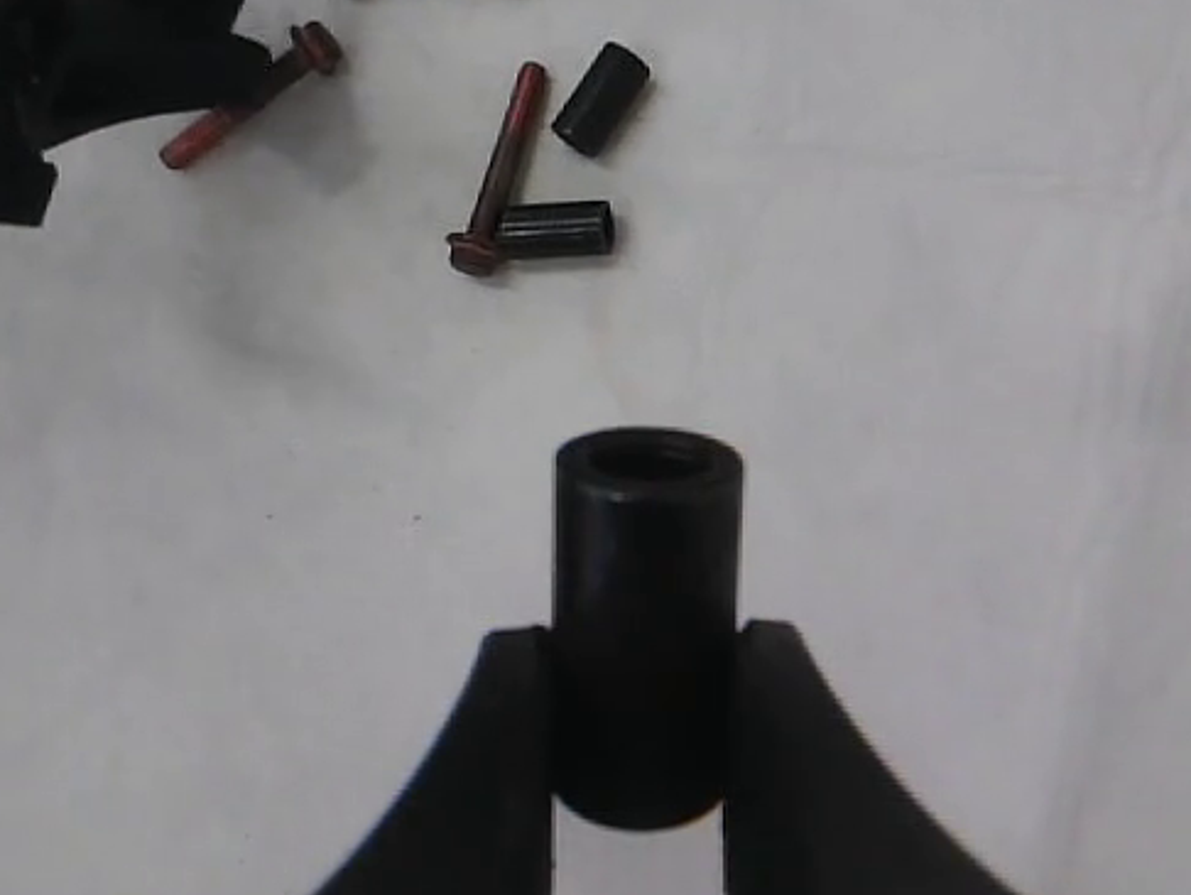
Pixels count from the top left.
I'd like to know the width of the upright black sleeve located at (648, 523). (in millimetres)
Probably around 18 millimetres.
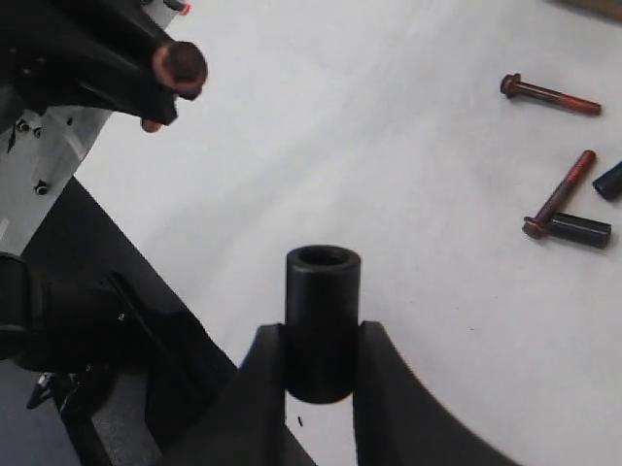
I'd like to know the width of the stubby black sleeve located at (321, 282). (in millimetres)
Probably around 17 millimetres.
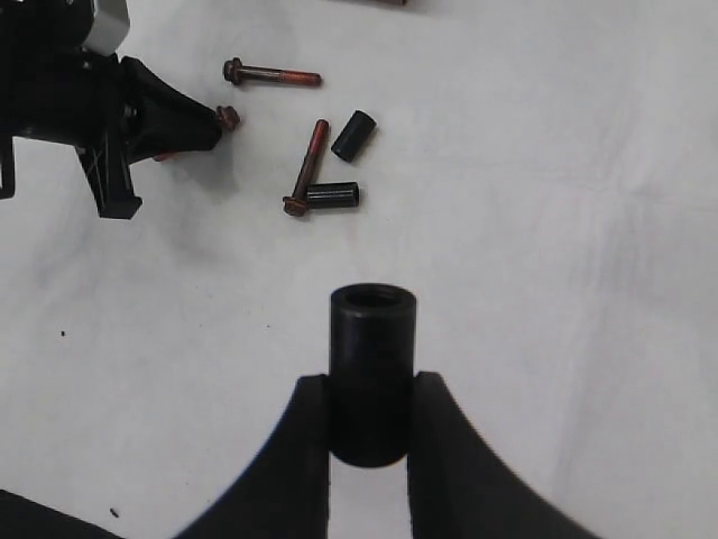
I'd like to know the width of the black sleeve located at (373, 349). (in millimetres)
Probably around 17 millimetres.
